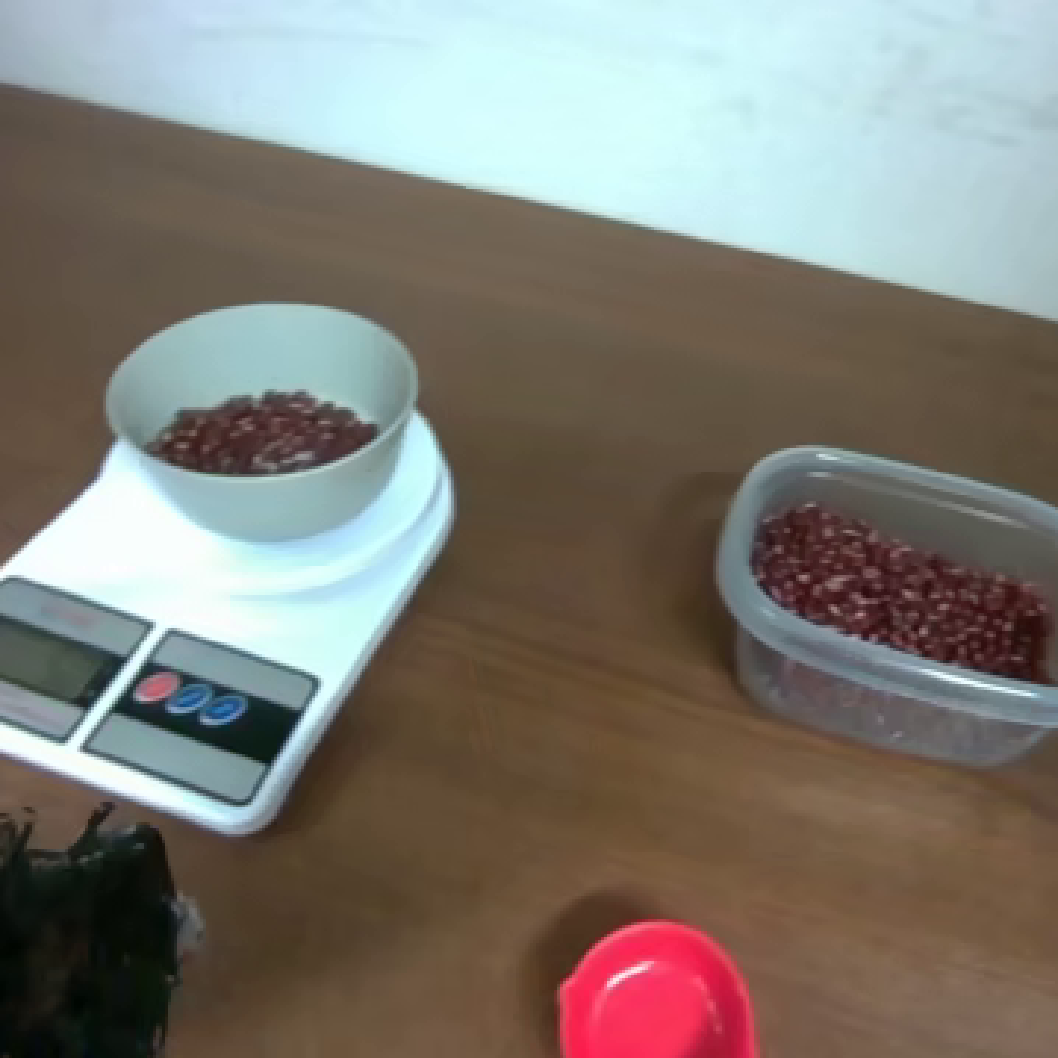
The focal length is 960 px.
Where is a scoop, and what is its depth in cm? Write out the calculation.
Location: (658, 1006)
Endpoints: (561, 991), (744, 991)
Size in the image = 744 - 561 = 183 px
Physical size ≈ 5.7 cm
Depth = focal length · physical size / size in the image = 960 · 5.7 / 183 = 29.9 cm
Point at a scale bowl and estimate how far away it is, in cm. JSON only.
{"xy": [257, 349], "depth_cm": 43.7}
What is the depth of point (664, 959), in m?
0.309
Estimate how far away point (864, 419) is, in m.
0.573
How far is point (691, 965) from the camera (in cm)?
30.8
